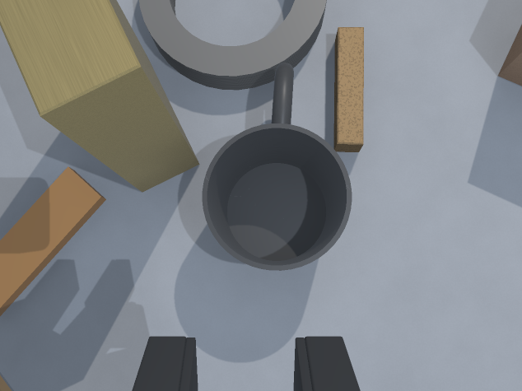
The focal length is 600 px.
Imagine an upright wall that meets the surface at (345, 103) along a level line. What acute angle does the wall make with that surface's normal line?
0°
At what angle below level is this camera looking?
81°
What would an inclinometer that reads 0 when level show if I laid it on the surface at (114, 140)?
90°
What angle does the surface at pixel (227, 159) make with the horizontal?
86°
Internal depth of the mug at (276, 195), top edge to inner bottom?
5.7 centimetres
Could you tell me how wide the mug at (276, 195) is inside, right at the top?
6.8 centimetres
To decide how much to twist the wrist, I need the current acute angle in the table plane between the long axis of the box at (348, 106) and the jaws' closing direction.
88°
